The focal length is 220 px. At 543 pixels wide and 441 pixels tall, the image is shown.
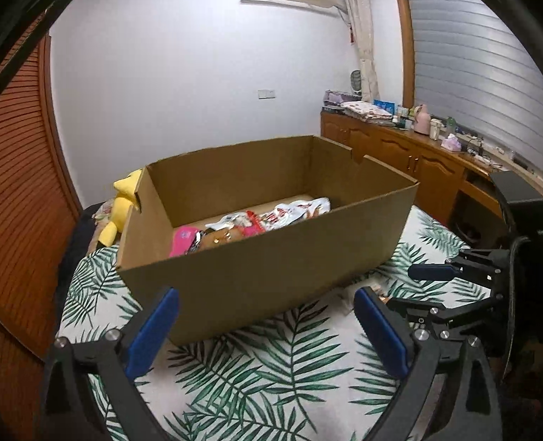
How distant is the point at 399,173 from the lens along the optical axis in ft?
0.78

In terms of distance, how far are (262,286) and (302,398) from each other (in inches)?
4.46

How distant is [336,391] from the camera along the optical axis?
0.476 feet

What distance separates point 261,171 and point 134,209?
24.2cm

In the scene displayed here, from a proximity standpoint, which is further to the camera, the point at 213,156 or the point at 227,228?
the point at 213,156

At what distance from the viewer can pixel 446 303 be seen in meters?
0.20

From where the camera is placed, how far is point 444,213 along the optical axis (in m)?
1.09

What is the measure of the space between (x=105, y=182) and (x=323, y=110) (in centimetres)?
229.1

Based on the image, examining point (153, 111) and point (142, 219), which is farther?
point (153, 111)

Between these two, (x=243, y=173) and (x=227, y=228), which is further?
(x=243, y=173)

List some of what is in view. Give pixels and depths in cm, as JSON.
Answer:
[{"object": "leaf-print bedcover", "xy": [270, 388], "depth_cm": 15.3}, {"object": "box", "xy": [270, 275], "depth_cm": 17.3}]

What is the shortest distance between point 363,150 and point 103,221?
1.92 meters

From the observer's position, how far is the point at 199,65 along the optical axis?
141.6cm

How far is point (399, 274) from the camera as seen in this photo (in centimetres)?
25.8

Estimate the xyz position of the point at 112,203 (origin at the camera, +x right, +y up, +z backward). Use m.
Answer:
(-0.874, 0.102, -0.954)

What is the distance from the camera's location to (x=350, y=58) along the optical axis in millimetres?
1811

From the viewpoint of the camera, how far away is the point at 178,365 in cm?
16.7

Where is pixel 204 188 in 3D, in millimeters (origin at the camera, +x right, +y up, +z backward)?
(-114, 54, -351)
